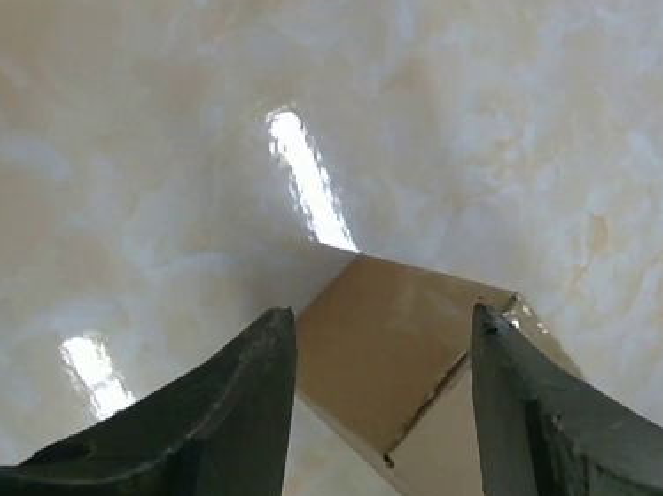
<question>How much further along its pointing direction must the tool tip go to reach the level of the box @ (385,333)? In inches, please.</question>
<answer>1.6 inches</answer>
